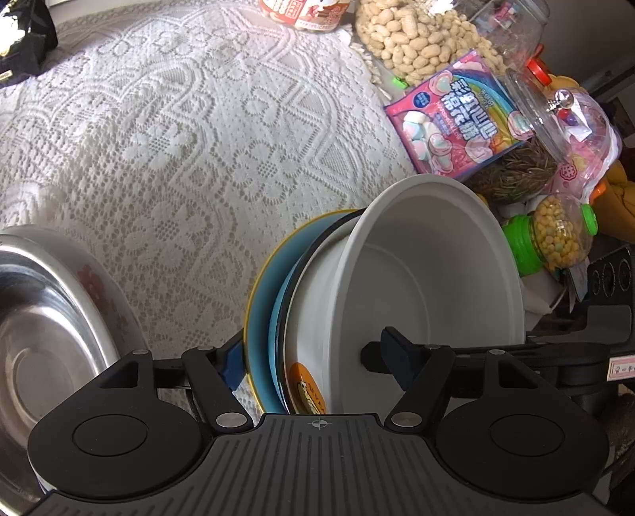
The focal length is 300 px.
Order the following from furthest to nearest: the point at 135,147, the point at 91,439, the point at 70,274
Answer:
1. the point at 135,147
2. the point at 70,274
3. the point at 91,439

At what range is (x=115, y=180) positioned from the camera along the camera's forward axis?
18.3 cm

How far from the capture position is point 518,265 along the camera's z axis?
292 millimetres

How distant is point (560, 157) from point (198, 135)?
371mm

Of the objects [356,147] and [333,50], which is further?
[333,50]

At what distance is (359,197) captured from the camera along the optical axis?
0.874ft

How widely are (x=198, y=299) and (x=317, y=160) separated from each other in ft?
0.519

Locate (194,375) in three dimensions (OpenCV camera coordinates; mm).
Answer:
(-36, 34, 78)

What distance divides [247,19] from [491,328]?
42.9cm

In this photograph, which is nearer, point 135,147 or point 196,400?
point 196,400

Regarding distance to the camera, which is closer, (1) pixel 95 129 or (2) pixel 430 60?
(1) pixel 95 129

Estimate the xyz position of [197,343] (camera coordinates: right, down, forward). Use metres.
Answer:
(-0.081, 0.054, 0.182)

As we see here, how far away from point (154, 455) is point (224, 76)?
0.307 metres

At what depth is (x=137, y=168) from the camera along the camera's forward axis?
19.2 cm

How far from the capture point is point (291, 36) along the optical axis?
0.994ft

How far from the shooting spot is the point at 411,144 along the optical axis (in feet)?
1.006

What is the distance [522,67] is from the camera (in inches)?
10.97

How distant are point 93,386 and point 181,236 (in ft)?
0.489

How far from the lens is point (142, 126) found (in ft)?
0.659

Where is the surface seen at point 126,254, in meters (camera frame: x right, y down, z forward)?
(-0.133, -0.005, 0.176)

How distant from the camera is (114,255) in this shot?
0.171 meters

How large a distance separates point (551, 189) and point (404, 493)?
396 mm

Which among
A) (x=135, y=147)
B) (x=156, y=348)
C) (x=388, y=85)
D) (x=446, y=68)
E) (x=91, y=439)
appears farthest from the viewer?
(x=388, y=85)
